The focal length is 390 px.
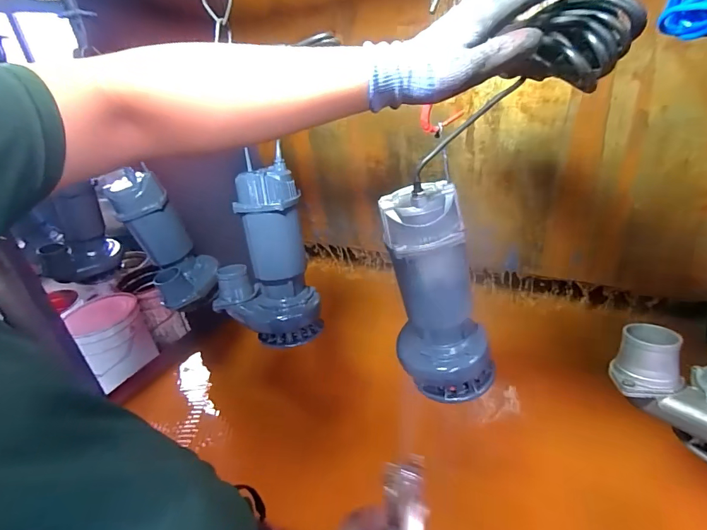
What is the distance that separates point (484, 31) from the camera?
35.5 cm

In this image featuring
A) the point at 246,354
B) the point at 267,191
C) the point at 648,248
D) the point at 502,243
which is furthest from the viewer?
the point at 246,354

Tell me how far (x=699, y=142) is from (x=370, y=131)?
0.969 meters

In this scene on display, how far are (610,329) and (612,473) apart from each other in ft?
1.847

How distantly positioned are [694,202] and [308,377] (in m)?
1.332

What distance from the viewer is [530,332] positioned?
1.517m

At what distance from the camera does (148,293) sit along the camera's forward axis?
1713 millimetres

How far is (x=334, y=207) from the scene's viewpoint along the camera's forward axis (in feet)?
5.629

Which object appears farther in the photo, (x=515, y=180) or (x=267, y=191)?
(x=515, y=180)

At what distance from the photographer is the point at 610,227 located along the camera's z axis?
123.3cm

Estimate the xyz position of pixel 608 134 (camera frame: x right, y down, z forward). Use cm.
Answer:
(73.0, -37.3, 111.9)

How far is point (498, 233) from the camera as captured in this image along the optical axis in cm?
139.4

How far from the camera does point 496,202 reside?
136.3 cm

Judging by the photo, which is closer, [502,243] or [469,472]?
[469,472]

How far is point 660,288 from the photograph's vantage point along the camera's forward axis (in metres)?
1.250

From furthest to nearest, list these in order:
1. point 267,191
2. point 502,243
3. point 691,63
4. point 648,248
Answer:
point 502,243, point 648,248, point 691,63, point 267,191

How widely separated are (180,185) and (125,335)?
2.131ft

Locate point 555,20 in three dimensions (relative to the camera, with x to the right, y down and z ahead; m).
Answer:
(0.208, -0.252, 0.403)

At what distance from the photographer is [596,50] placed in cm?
38.5

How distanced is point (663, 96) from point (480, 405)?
1012 mm

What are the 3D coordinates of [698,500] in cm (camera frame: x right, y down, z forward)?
(80.5, 55.0, 91.3)

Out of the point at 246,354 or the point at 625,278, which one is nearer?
the point at 625,278

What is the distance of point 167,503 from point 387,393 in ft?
3.579
